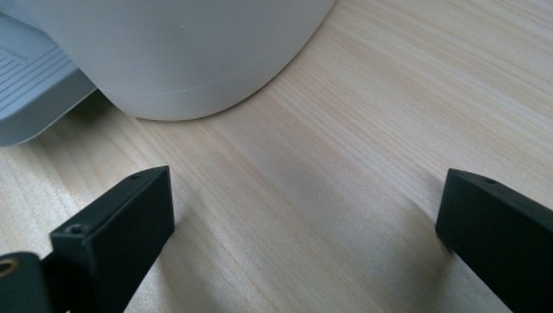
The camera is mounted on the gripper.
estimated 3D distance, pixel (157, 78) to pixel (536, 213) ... 4.2 inches
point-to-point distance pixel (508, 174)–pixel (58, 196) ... 6.8 inches
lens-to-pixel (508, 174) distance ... 4.3 inches
